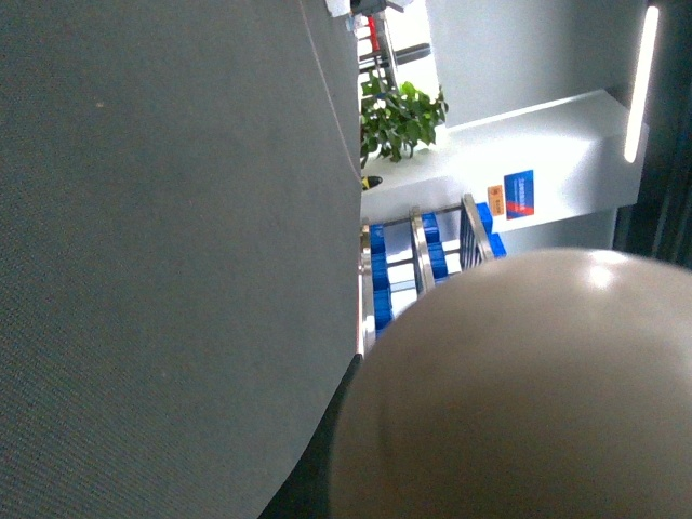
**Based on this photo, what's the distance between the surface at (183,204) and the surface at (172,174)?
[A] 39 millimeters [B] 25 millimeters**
B

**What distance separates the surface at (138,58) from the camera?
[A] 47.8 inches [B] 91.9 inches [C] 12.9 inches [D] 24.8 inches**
C

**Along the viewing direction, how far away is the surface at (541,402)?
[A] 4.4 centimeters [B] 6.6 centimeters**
B

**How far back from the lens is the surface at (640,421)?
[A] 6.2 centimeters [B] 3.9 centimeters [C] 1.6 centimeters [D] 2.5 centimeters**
A

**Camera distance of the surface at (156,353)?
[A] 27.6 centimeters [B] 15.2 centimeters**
A

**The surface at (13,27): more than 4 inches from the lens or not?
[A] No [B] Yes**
B

